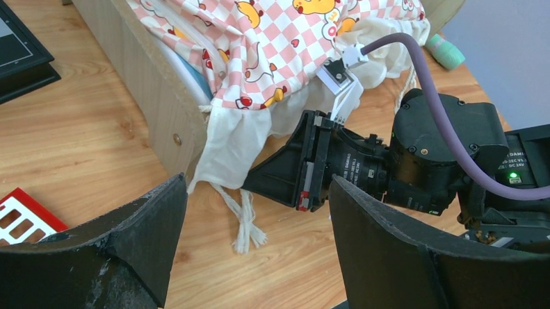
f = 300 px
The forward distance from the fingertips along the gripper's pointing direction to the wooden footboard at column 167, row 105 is 11.3 cm.
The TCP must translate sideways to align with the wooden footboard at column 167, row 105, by 8.1 cm left.
